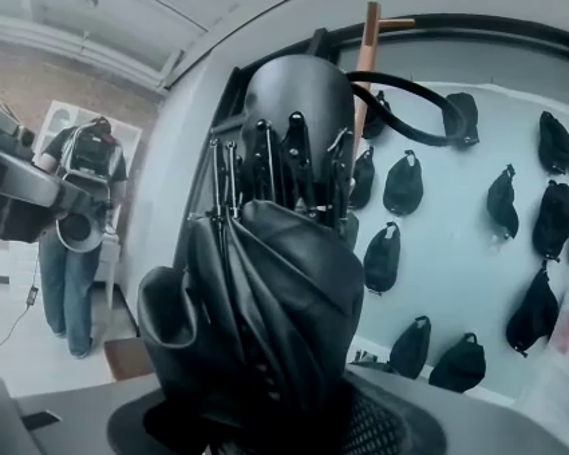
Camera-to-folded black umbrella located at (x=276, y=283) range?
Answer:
From where the picture was taken, the folded black umbrella located at (x=276, y=283) is about 0.07 m away.
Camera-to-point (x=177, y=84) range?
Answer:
From where the picture was taken, point (x=177, y=84) is about 2.15 m away.
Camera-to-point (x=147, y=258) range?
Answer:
From where the picture was taken, point (x=147, y=258) is about 1.48 m away.
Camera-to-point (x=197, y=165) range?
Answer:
From where the picture was taken, point (x=197, y=165) is about 1.72 m away.
